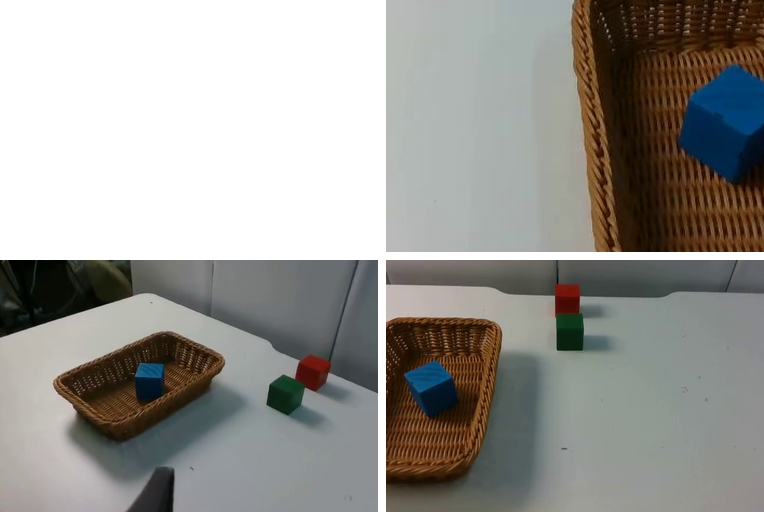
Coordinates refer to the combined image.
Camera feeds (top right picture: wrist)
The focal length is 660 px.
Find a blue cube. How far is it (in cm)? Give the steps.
Pixel: (734, 121)
Edge pixels: (707, 166), (758, 77)
Apparent size = √((758 - 707)² + (166 - 77)²) = 103 px
True size ≈ 7.2 cm
Distance from the camera = focal length × true size / apparent size = 660 × 7.2 / 103 = 46.1 cm
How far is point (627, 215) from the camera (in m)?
0.46
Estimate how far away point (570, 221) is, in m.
0.48
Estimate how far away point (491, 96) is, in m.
0.57
